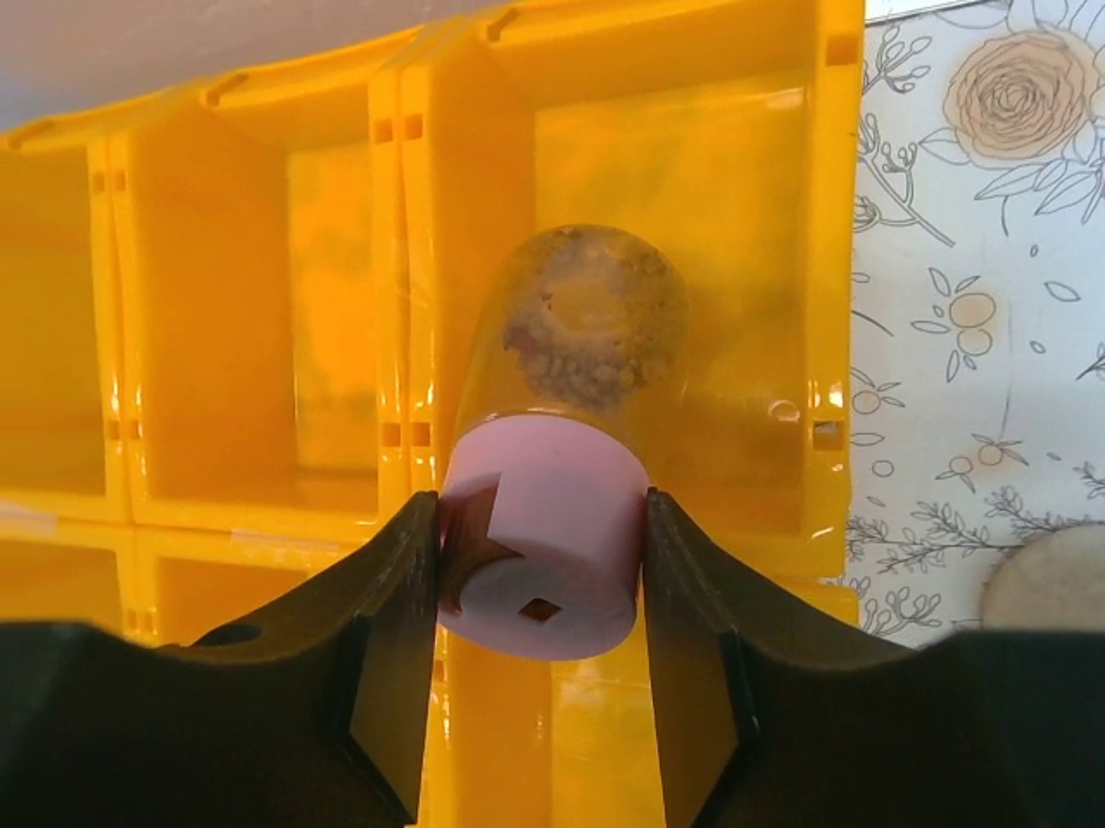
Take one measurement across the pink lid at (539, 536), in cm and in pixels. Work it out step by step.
Real size ≈ 5.2 cm
Opposite edges: (528, 655), (552, 417)
Size in the image = √((552 − 528)² + (655 − 417)²) = 239 px
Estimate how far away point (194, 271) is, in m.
0.264
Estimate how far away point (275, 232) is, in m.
0.302
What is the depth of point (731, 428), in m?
0.240
